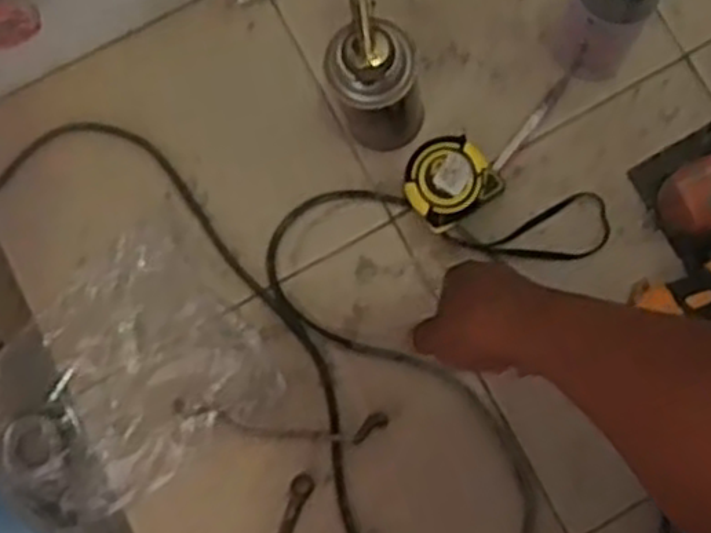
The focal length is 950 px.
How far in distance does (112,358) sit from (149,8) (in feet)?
0.977

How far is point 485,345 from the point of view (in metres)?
0.572

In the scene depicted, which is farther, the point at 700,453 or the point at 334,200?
the point at 334,200

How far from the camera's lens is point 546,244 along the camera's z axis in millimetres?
818

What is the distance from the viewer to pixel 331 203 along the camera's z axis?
0.823 meters

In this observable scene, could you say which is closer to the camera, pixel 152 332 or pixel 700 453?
pixel 700 453

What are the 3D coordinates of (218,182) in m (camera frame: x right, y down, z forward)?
(-0.117, -0.075, 0.840)

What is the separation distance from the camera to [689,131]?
82.1 cm

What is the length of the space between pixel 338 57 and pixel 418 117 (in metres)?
0.169

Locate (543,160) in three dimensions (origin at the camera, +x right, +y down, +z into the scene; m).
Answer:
(0.165, -0.093, 0.817)

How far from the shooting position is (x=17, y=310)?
33.99 inches

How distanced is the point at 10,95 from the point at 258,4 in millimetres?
229

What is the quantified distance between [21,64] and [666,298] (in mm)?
560

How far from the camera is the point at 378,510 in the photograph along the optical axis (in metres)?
0.797

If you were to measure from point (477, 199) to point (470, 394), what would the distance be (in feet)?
0.528

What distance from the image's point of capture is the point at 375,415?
799 millimetres

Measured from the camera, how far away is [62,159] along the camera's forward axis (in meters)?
0.854

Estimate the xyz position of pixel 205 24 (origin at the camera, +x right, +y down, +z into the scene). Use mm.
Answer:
(-134, -220, 858)

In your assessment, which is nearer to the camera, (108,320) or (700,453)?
(700,453)

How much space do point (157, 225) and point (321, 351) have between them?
0.175 metres

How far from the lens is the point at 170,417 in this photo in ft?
2.671
